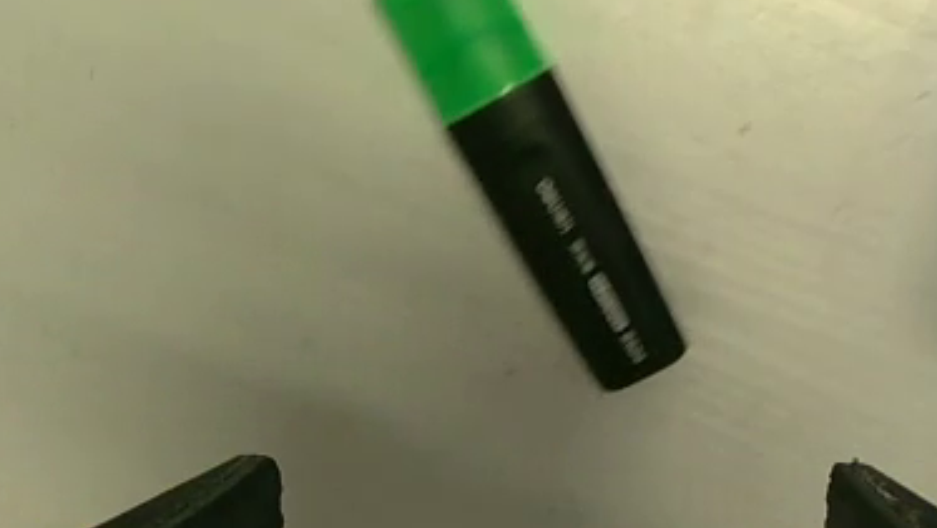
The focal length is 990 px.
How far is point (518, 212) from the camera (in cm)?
22.1
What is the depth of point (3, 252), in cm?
23.8
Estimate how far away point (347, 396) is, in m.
0.25
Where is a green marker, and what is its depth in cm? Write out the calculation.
Pixel: (478, 59)
Edges: (484, 196), (583, 141)
Apparent size = √((583 - 484)² + (196 - 141)²) = 113 px
Physical size ≈ 2.5 cm
Distance = focal length × physical size / apparent size = 990 × 2.5 / 113 = 21.9 cm
